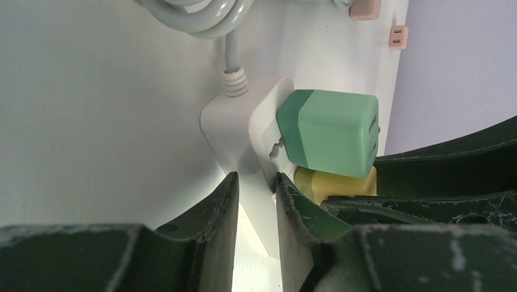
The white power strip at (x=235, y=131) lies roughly 1.4 inches from the fingertips.
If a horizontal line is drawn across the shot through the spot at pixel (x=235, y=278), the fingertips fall above it.
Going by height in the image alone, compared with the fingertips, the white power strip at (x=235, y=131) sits higher.
